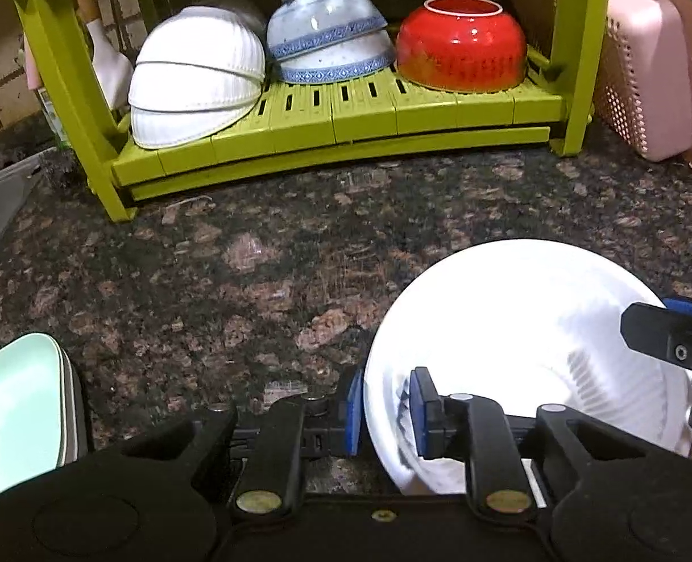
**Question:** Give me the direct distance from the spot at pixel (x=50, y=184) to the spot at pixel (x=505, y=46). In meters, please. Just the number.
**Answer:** 0.527

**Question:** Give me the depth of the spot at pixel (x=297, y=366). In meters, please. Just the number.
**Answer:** 0.232

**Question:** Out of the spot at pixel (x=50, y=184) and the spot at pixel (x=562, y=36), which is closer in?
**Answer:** spot at pixel (x=562, y=36)

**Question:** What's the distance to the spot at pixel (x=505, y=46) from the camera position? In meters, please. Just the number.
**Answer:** 0.282

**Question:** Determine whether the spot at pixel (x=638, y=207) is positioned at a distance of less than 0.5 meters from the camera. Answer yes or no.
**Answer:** Yes.

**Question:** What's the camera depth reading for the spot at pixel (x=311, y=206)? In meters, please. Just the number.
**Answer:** 0.319

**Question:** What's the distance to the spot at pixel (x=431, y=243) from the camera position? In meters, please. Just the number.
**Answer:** 0.278

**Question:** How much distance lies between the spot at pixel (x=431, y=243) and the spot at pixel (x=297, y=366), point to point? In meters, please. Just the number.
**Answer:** 0.120

